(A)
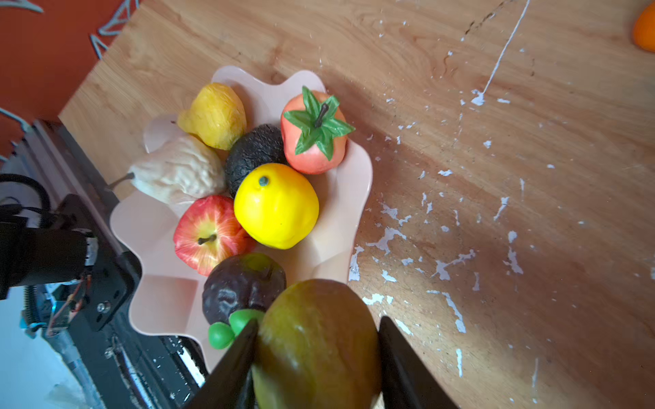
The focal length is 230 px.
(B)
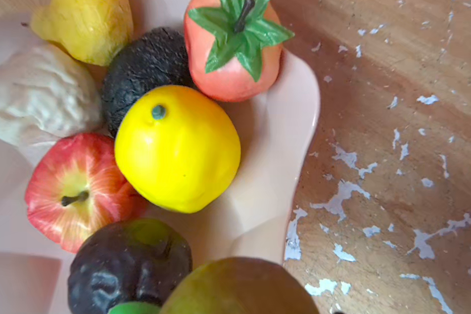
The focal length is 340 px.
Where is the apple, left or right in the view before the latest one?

Left.

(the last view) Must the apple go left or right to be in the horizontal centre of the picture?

Right.

